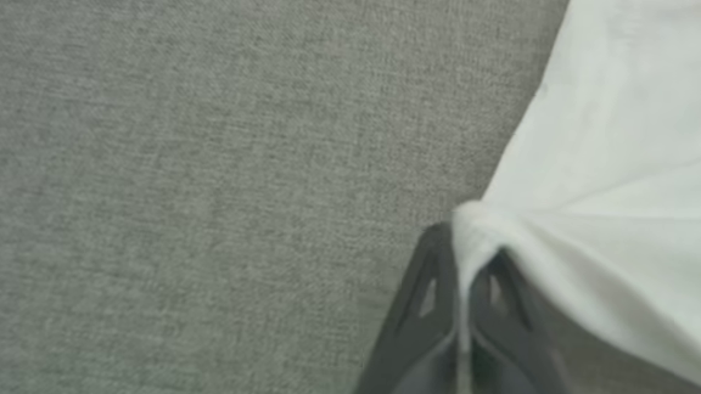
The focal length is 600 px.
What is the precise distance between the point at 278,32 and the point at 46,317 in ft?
0.263

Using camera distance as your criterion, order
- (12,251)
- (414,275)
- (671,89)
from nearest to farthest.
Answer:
(414,275)
(12,251)
(671,89)

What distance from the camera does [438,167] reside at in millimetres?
135

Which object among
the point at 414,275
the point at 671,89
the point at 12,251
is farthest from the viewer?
the point at 671,89

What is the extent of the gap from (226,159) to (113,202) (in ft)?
0.078

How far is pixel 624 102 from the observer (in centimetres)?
14.3

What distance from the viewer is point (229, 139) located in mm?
136

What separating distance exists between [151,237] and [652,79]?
0.127 meters

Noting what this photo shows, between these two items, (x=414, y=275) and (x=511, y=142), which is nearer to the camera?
(x=414, y=275)

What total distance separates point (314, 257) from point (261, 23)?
62 mm

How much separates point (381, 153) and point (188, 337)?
2.19 inches

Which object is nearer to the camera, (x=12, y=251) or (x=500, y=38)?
(x=12, y=251)

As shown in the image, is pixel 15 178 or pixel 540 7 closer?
pixel 15 178

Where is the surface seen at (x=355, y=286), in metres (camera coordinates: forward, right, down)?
(0.123, 0.001, 0.018)

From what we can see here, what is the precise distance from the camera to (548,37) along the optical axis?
0.154m

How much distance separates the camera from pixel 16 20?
147 millimetres

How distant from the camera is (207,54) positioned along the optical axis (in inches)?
5.72

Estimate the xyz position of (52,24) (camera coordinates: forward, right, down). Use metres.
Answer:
(0.147, -0.068, -0.040)

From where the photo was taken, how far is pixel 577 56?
0.480ft

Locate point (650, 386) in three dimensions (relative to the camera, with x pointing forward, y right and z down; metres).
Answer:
(0.117, 0.063, 0.040)

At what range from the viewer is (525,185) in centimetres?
12.8

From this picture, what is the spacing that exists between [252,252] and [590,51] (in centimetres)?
9.9

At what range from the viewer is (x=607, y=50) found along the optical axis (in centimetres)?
14.9
